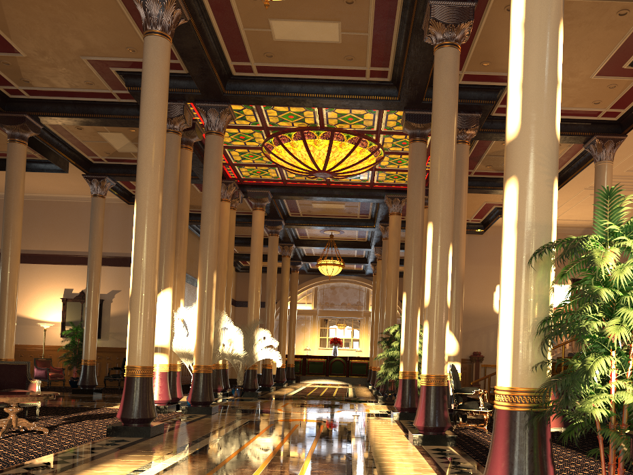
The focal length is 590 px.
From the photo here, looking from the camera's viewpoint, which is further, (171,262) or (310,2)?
(171,262)

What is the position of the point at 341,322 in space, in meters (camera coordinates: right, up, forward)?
(1.45, -4.74, 32.85)

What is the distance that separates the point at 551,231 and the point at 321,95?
8.30 m

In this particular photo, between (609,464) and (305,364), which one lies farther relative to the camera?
(305,364)

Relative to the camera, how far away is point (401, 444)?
736 cm

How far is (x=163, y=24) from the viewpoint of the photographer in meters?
8.74

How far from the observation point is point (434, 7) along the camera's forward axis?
8.42 m

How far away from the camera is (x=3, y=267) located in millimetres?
12582

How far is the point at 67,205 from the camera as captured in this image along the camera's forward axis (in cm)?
2080

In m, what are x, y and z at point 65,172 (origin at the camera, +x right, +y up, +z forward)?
(-6.72, 1.64, 16.97)

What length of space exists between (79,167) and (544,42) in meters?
14.7

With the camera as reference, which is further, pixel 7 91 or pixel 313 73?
pixel 7 91

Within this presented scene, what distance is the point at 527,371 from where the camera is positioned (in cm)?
357

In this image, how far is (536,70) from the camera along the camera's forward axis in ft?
13.0

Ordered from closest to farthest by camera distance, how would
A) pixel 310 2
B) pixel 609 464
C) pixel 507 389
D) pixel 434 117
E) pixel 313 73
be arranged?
pixel 609 464
pixel 507 389
pixel 434 117
pixel 310 2
pixel 313 73

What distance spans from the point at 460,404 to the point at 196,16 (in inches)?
283

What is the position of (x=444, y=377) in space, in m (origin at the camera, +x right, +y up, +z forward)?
(1.72, -1.83, 7.55)

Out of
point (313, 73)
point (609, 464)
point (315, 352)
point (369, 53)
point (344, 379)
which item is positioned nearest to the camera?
point (609, 464)

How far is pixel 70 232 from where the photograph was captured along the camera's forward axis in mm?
20603

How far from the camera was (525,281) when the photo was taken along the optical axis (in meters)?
3.69

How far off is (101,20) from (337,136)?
5.26m

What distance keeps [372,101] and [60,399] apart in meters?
9.48

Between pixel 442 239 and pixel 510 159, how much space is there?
399 cm
